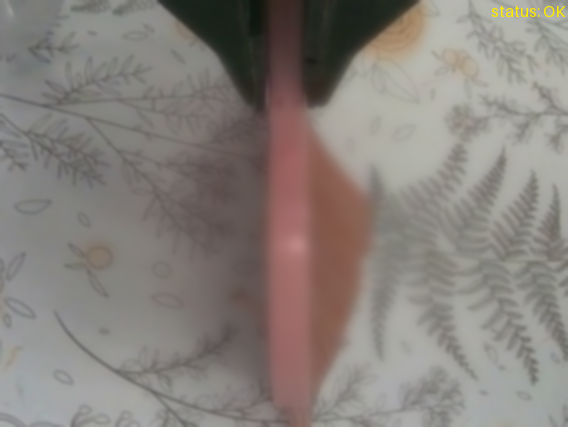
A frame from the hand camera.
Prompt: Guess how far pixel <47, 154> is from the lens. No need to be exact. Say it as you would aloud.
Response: twenty-two centimetres

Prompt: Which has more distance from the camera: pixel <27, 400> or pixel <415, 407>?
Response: pixel <415, 407>

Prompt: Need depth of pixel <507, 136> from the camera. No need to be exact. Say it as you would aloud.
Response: twenty-nine centimetres

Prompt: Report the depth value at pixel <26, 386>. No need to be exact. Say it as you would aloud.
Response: twenty-one centimetres

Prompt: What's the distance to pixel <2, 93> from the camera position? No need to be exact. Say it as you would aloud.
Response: twenty-two centimetres

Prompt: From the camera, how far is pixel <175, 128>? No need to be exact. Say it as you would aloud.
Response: twenty-four centimetres

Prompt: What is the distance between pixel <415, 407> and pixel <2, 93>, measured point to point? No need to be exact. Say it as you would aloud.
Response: twenty centimetres

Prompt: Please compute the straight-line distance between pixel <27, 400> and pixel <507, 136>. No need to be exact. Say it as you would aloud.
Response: twenty-two centimetres

